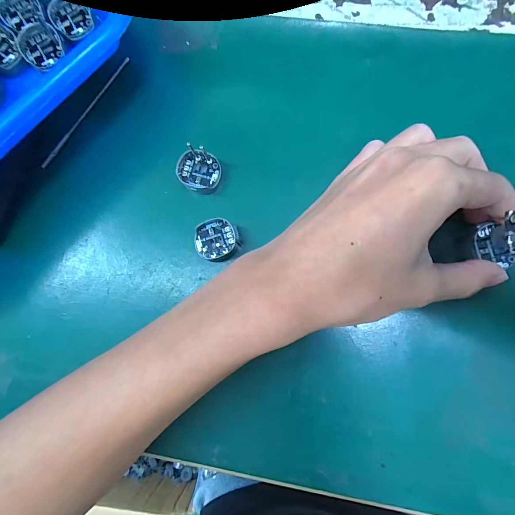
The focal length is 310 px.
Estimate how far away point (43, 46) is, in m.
0.19
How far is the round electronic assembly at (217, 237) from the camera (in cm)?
20.0
